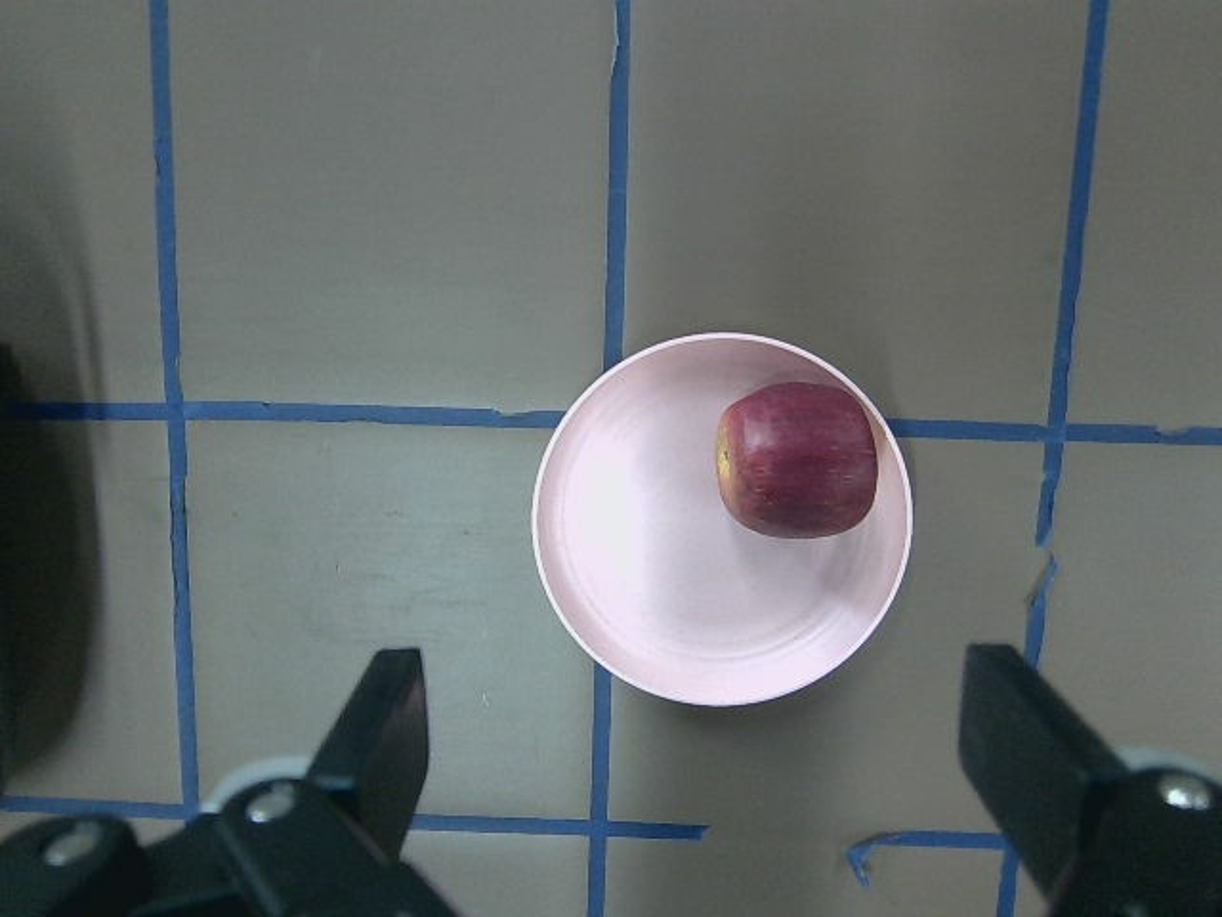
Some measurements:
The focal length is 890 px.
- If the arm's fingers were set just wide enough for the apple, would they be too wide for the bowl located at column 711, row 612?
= no
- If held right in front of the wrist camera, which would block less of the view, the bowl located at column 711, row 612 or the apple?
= the apple
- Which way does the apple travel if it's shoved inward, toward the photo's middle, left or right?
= left
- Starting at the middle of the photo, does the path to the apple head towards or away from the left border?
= away from
